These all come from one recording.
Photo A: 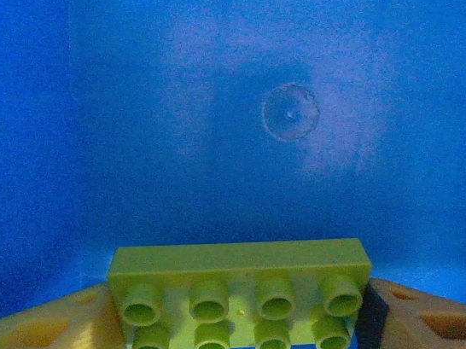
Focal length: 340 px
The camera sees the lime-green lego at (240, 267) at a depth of 0.080 metres.
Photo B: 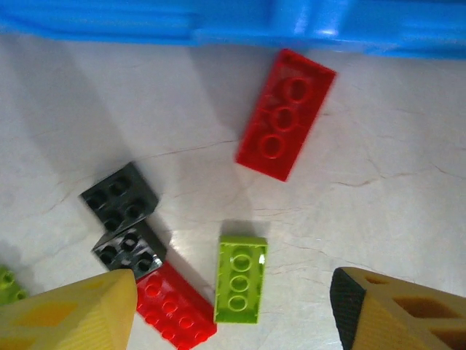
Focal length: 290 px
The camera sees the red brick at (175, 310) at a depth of 0.186 metres.
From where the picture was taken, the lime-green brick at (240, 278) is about 0.195 metres away.
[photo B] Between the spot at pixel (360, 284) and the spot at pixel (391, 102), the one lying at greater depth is the spot at pixel (391, 102).
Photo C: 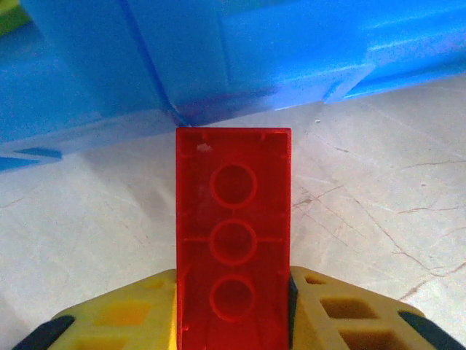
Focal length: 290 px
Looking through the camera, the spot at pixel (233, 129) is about 0.080 metres away.
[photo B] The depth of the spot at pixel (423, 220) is 0.198 metres.
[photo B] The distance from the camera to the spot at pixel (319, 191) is 0.189 metres.
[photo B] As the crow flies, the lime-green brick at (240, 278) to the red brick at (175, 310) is 0.047 metres.
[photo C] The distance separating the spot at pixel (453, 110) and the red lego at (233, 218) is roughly 0.097 metres.
